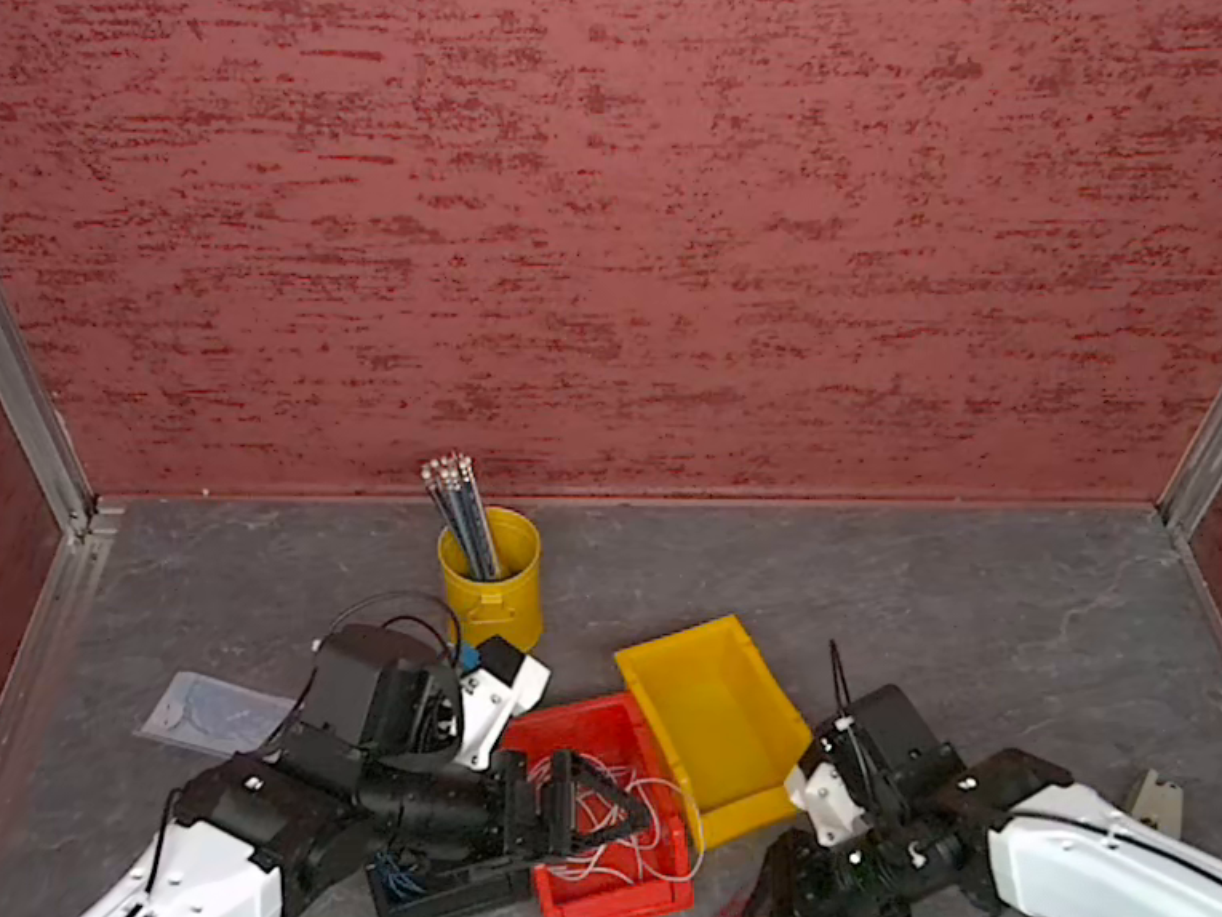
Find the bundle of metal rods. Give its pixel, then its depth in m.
(451, 477), 1.011 m
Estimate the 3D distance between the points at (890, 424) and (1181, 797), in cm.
45.1
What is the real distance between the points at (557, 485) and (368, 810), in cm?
67.5
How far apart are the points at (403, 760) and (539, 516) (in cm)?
60.3
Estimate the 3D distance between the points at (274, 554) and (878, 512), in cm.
63.9
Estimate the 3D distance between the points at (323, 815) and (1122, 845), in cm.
39.6
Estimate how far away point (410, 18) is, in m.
0.868
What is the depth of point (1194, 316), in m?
1.094
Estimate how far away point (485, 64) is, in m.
0.900
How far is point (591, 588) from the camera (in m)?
1.170
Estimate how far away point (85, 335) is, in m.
1.113
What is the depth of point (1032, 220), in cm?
100.8
